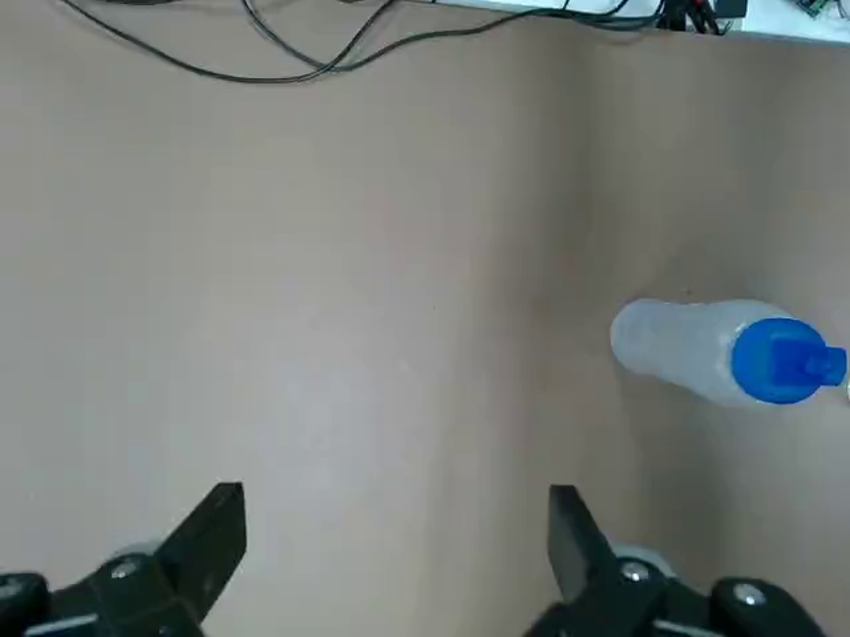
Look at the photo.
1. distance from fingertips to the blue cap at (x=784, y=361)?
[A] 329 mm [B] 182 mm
A
